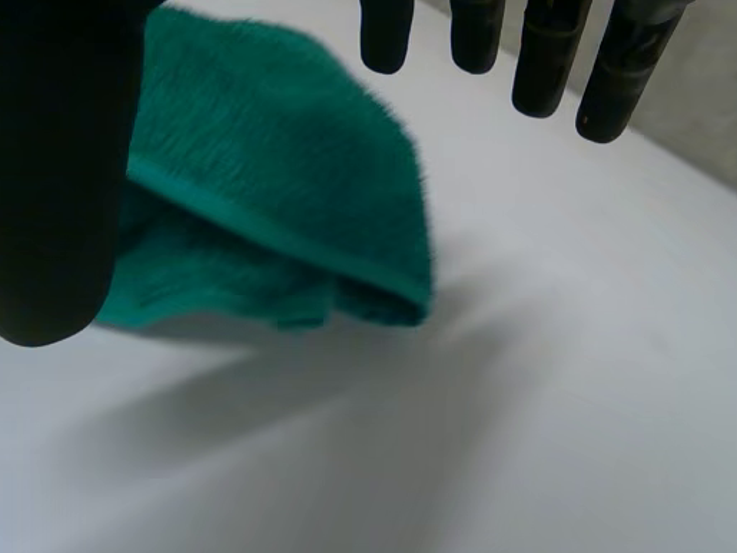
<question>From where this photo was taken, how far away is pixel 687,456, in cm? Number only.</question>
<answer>35.7</answer>
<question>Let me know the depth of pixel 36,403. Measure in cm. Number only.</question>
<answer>29.0</answer>
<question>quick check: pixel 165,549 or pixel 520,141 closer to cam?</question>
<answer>pixel 165,549</answer>
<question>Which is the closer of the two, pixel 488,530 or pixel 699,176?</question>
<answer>pixel 488,530</answer>
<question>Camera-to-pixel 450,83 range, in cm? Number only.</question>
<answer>55.1</answer>
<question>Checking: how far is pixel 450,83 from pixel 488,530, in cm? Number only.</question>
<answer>40.9</answer>
